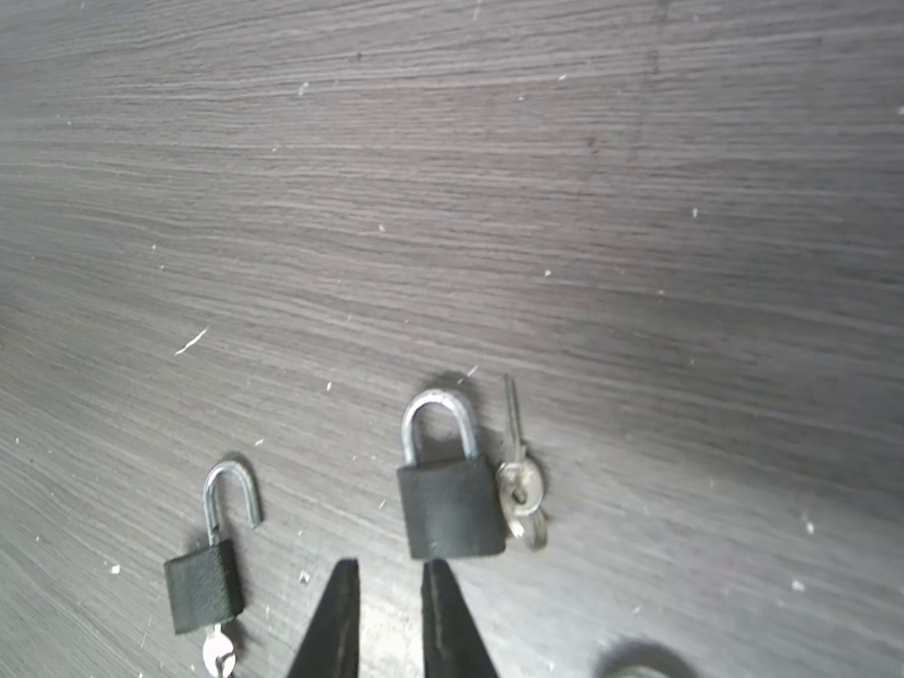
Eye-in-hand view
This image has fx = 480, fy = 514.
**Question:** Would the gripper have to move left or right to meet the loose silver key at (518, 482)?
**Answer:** right

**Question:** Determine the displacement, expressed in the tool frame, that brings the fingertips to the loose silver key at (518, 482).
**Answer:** Right by 4.2 centimeters; down by 3.0 centimeters; forward by 5.4 centimeters.

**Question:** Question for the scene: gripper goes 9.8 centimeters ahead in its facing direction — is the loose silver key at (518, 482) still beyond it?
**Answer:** No.

